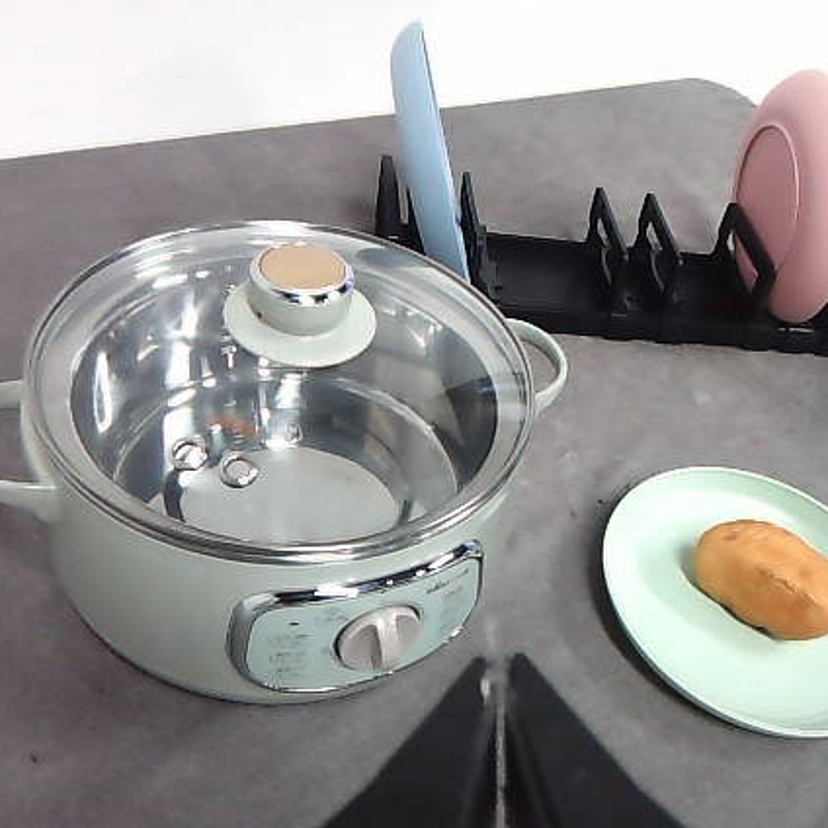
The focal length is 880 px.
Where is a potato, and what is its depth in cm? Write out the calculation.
Location: (770, 579)
Endpoints: (747, 624), (792, 533)
Span in the image = sqrt((792 - 747)^2 + (624 - 533)^2) = 102 px
True span: about 6.3 cm
Distance from the camera = focal length * true span / span in the image = 880 * 6.3 / 102 = 54.4 cm
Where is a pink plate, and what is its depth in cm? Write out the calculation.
Location: (795, 192)
Endpoints: (785, 320), (807, 71)
Span in the image = sqrt((807 - 785)^2 + (320 - 71)^2) = 250 px
True span: about 19.1 cm
Distance from the camera = focal length * true span / span in the image = 880 * 19.1 / 250 = 67.2 cm
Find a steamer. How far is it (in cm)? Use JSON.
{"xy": [135, 586], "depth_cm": 38.8}
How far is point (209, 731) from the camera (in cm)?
44.9
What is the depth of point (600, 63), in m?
1.093
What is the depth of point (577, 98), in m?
1.083
